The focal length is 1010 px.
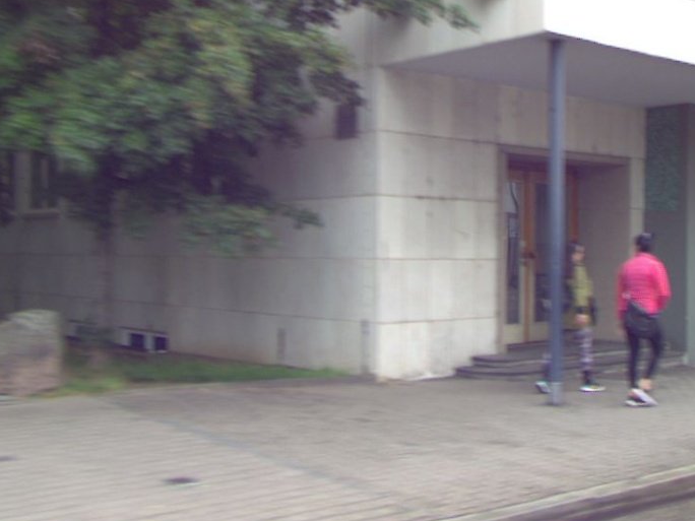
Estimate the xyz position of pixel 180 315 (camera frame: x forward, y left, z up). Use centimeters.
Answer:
(1485, 245, -78)

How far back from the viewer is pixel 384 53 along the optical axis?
11.3 meters

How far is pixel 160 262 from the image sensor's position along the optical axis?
15.3 m

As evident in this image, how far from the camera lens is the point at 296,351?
41.5ft

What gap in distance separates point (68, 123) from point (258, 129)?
10.2ft

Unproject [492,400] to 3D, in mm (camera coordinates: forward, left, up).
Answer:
(9730, -1405, -1301)

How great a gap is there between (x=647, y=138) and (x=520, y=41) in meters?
5.14

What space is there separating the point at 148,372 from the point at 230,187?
6.97 ft

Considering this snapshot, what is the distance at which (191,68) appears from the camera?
357 inches

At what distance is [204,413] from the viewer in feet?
27.3

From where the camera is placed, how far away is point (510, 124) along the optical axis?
12.7 metres

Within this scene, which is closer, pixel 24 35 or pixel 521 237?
pixel 24 35

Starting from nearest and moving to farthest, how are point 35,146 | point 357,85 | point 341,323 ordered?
point 35,146, point 357,85, point 341,323

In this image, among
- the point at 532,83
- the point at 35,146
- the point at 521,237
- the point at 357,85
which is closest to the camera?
the point at 35,146

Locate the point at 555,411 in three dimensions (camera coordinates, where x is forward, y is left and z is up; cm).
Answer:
(920, -190, -134)

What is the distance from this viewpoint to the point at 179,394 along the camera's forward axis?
924cm

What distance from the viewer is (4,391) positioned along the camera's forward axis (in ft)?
29.6

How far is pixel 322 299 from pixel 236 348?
2.01 metres

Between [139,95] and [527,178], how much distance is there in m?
6.86

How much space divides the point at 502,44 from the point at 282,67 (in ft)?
7.66

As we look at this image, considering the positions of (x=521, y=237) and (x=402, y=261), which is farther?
(x=521, y=237)

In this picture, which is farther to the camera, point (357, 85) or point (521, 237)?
point (521, 237)

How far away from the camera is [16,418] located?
7901 millimetres
